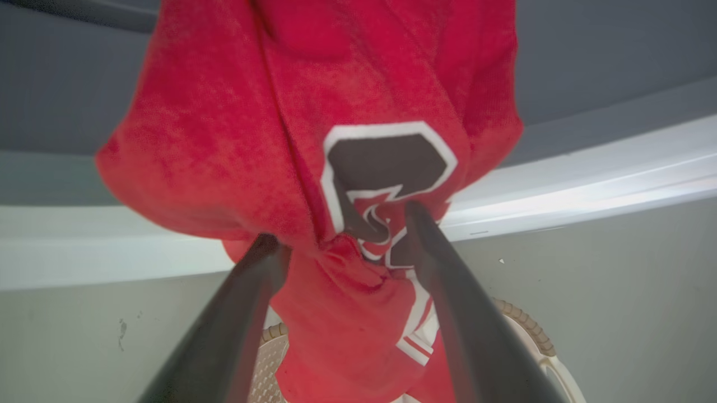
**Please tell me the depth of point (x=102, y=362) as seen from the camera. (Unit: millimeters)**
350

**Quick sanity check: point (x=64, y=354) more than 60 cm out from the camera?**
nope

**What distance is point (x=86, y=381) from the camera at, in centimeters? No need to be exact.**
34

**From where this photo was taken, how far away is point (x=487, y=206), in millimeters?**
159

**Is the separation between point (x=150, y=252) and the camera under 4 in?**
nope

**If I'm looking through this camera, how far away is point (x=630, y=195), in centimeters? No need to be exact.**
14

